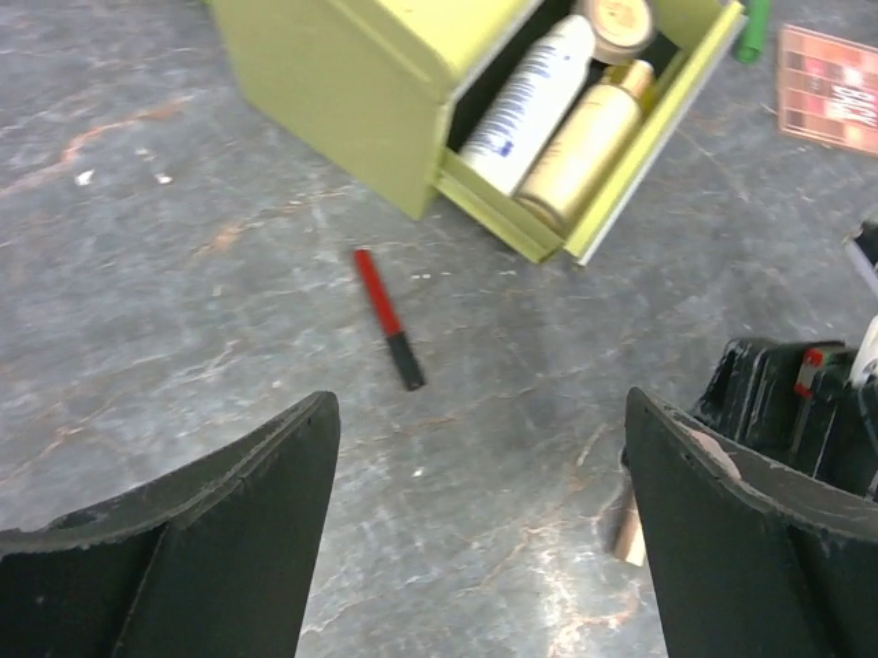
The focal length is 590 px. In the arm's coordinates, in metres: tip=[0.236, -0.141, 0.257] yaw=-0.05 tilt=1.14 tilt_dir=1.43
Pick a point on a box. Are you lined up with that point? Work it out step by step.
Box: at (375, 74)
Spot straight below the gripper: (412, 452)
Offset right in the image ≈ -0.032 m
Offset up in the image ≈ 0.173 m
Image right, in the arm's axes = (cos(yaw), sin(yaw)) = (cos(-0.05), sin(-0.05)) = (0.999, -0.050)
Image up, in the arm's axes = (-sin(yaw), cos(yaw)) = (0.050, 0.999)
Move = offset right * image right + offset up * image up = -0.032 * (0.999, -0.050) + 0.173 * (0.050, 0.999) = (-0.023, 0.174) m
Target = tip + move = (0.236, -0.141) + (-0.023, 0.174) = (0.213, 0.033) m
Length of the move = sqrt((-0.023)^2 + 0.174^2) = 0.176 m
Lined up (within 0.02 m)? 0.176 >= 0.02, so no
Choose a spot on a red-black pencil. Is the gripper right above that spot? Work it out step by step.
Red-black pencil: at (387, 318)
Spot straight below the gripper: (412, 452)
Offset right in the image ≈ -0.019 m
Offset up in the image ≈ 0.085 m
Image right, in the arm's axes = (cos(yaw), sin(yaw)) = (cos(-0.05), sin(-0.05)) = (0.999, -0.050)
Image up, in the arm's axes = (-sin(yaw), cos(yaw)) = (0.050, 0.999)
Move = offset right * image right + offset up * image up = -0.019 * (0.999, -0.050) + 0.085 * (0.050, 0.999) = (-0.015, 0.086) m
Target = tip + move = (0.236, -0.141) + (-0.015, 0.086) = (0.221, -0.055) m
Length of the move = sqrt((-0.015)^2 + 0.086^2) = 0.087 m
Lined up (within 0.02 m)? 0.087 >= 0.02, so no
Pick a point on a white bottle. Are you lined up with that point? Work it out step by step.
White bottle: at (501, 150)
Spot straight below the gripper: (412, 452)
Offset right in the image ≈ 0.047 m
Offset up in the image ≈ 0.183 m
Image right, in the arm's axes = (cos(yaw), sin(yaw)) = (cos(-0.05), sin(-0.05)) = (0.999, -0.050)
Image up, in the arm's axes = (-sin(yaw), cos(yaw)) = (0.050, 0.999)
Move = offset right * image right + offset up * image up = 0.047 * (0.999, -0.050) + 0.183 * (0.050, 0.999) = (0.056, 0.180) m
Target = tip + move = (0.236, -0.141) + (0.056, 0.180) = (0.292, 0.039) m
Length of the move = sqrt(0.056^2 + 0.180^2) = 0.189 m
Lined up (within 0.02 m)? 0.189 >= 0.02, so no
